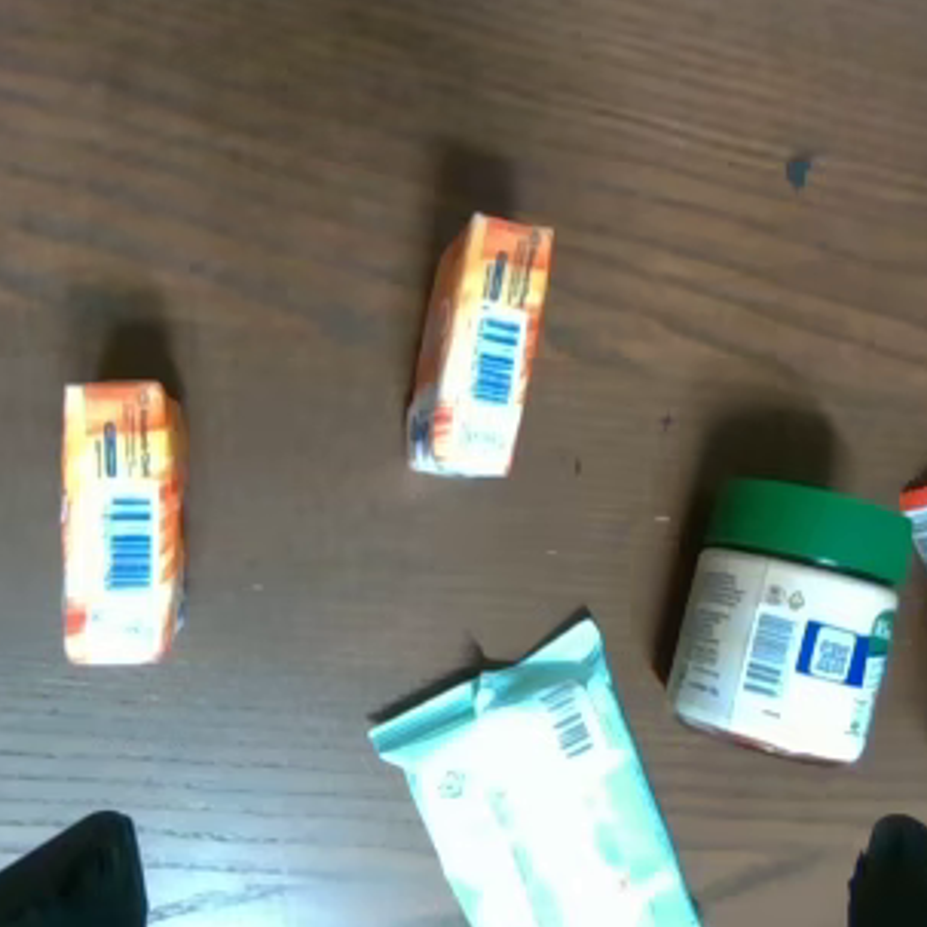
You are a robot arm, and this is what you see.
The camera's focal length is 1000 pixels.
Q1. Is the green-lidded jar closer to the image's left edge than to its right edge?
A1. no

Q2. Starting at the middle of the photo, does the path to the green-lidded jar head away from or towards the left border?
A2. away from

